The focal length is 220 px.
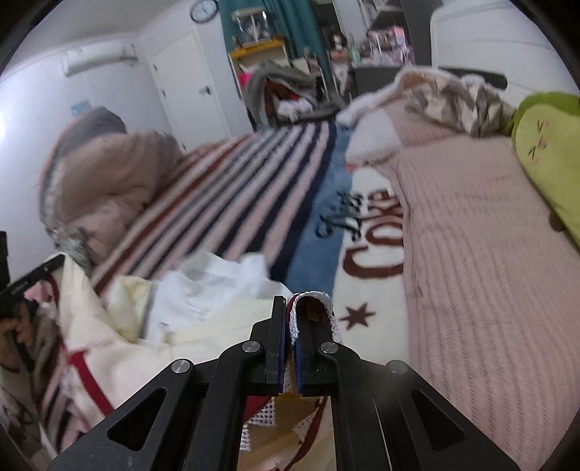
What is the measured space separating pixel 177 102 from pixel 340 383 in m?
3.585

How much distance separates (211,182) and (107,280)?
431 mm

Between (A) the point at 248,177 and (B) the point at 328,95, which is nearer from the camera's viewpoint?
(A) the point at 248,177

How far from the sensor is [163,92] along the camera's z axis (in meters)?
2.356

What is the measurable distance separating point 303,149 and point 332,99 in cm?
147.6

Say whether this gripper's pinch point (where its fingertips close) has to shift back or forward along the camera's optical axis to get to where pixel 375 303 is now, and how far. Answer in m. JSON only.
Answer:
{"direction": "forward", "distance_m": 0.108}

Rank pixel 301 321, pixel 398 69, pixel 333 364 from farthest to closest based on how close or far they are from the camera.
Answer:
1. pixel 398 69
2. pixel 301 321
3. pixel 333 364

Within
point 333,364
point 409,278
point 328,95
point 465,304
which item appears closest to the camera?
point 333,364

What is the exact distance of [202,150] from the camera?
40.51 inches

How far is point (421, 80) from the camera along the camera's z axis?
44.2cm

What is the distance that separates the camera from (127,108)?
76.73 inches

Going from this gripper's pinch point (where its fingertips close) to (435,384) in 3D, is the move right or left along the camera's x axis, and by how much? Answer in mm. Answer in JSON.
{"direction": "right", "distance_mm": 120}

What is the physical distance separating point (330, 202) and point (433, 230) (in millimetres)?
217

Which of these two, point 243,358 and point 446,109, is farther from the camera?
point 446,109

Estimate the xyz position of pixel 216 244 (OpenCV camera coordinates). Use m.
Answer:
(-0.129, -0.004, 0.410)

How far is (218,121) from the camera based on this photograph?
8.568 ft

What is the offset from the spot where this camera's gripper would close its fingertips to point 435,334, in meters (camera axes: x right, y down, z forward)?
(0.135, 0.044, 0.027)

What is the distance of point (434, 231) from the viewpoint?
0.760ft

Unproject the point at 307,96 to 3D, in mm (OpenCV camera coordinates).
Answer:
(178, -1199, 1492)

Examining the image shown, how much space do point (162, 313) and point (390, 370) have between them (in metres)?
0.315

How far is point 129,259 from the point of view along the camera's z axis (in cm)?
44.1

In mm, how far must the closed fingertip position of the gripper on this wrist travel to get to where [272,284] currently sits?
135

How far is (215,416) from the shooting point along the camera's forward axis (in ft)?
0.146

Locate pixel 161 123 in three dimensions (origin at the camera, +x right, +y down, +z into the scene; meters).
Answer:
(-1.818, -1.811, 2.566)

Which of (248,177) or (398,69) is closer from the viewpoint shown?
(248,177)

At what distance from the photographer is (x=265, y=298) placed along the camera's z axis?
24.6 cm

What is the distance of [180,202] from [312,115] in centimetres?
129.2
